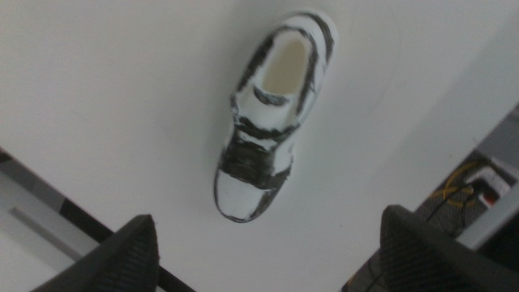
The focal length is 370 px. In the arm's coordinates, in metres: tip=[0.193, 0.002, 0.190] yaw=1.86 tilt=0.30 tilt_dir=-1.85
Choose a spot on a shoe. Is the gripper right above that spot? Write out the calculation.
Shoe: at (272, 98)
Going straight down, the gripper lands at: (322, 139)
Offset right in the picture ≈ -0.022 m
Offset up in the picture ≈ 0.039 m
Picture right, in the arm's axes = (cos(yaw), sin(yaw)) = (cos(1.86), sin(1.86)) = (-0.285, 0.958)
Picture up, in the arm's axes = (-sin(yaw), cos(yaw)) = (-0.958, -0.285)
Move = offset right * picture right + offset up * picture up = -0.022 * (-0.285, 0.958) + 0.039 * (-0.958, -0.285) = (-0.031, -0.032) m
New position = tip + move = (0.193, 0.002) + (-0.031, -0.032) = (0.162, -0.030) m
Distance to move = sqrt((-0.031)^2 + (-0.032)^2) = 0.045 m
Lined up (within 0.02 m)? 0.045 >= 0.02, so no
